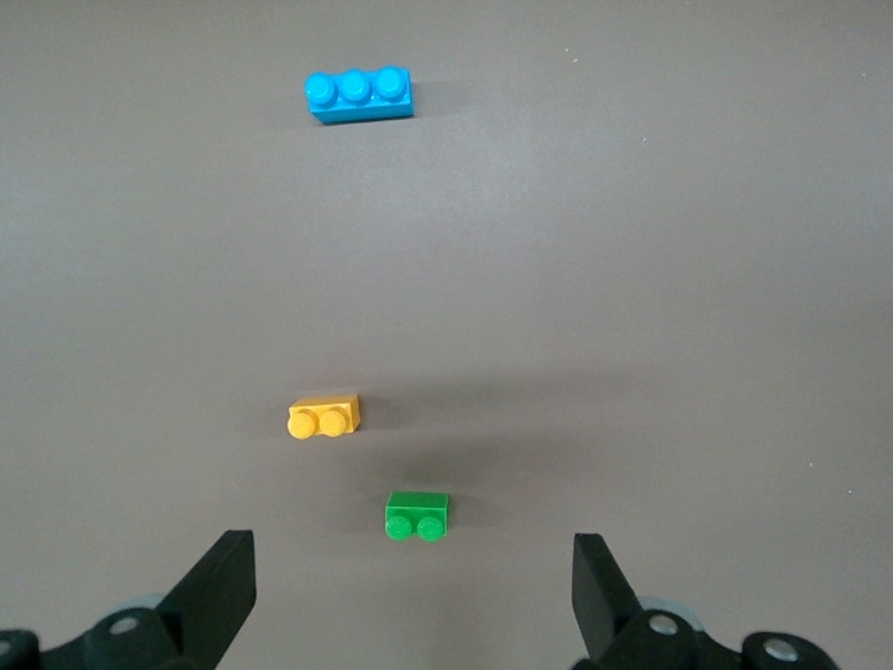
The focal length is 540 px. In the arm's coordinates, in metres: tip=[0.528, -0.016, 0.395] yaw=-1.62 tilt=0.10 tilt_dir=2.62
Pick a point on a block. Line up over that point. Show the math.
Block: at (377, 94)
Where the gripper would land: (458, 333)
Error right in the picture ≈ -0.070 m
Error up in the picture ≈ 0.229 m
Picture right, in the arm's axes = (cos(yaw), sin(yaw)) = (cos(-1.62), sin(-1.62)) = (-0.049, -0.999)
Picture up, in the arm's axes = (-sin(yaw), cos(yaw)) = (0.999, -0.049)
Move = error right × picture right + error up × picture up = -0.070 × (-0.049, -0.999) + 0.229 × (0.999, -0.049) = (0.232, 0.059) m
Goal = tip + move = (0.528, -0.016) + (0.232, 0.059) = (0.760, 0.043) m
Length of the move = √(0.232² + 0.059²) = 0.239 m
Lined up to begin with (within 0.02 m)? 0.239 ≥ 0.02, so no
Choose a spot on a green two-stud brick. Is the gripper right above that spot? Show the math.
Green two-stud brick: at (416, 512)
Where the gripper would land: (458, 333)
Error right in the picture ≈ -0.044 m
Error up in the picture ≈ -0.176 m
Picture right, in the arm's axes = (cos(yaw), sin(yaw)) = (cos(-1.62), sin(-1.62)) = (-0.049, -0.999)
Picture up, in the arm's axes = (-sin(yaw), cos(yaw)) = (0.999, -0.049)
Move = error right × picture right + error up × picture up = -0.044 × (-0.049, -0.999) + (-0.176) × (0.999, -0.049) = (-0.174, 0.053) m
Goal = tip + move = (0.528, -0.016) + (-0.174, 0.053) = (0.354, 0.037) m
Length of the move = √((-0.174)² + 0.053²) = 0.182 m
Lined up (within 0.02 m)? 0.182 ≥ 0.02, so no
